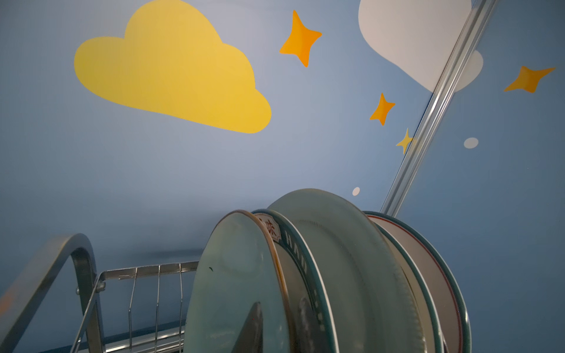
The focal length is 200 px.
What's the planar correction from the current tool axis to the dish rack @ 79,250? Shift 0.170 metres to the left and 0.029 metres down.
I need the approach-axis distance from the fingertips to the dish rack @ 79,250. 0.066 metres forward.
